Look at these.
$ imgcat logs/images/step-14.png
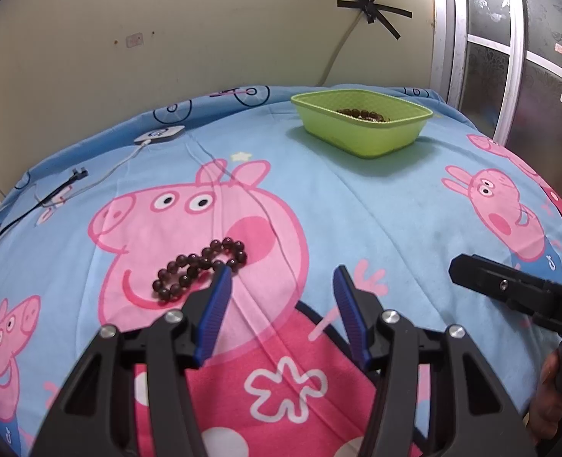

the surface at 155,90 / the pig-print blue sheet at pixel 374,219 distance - 44 centimetres
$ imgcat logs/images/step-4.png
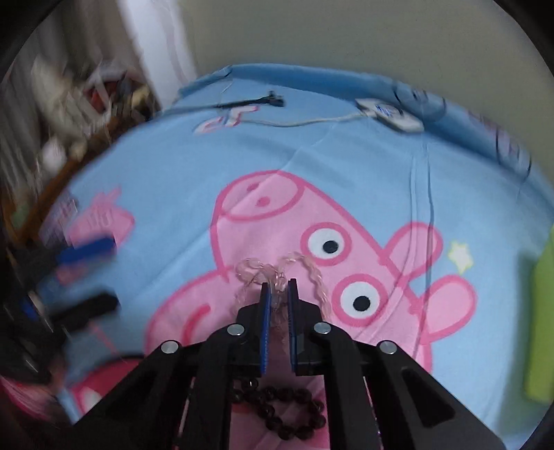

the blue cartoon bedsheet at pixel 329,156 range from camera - 20 centimetres
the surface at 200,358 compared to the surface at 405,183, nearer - the surface at 200,358
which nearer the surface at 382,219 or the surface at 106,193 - the surface at 382,219
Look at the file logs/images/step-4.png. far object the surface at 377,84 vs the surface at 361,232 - the surface at 377,84
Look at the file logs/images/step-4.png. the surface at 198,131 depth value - 27 centimetres
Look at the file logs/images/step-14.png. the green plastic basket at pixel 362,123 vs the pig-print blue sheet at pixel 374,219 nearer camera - the pig-print blue sheet
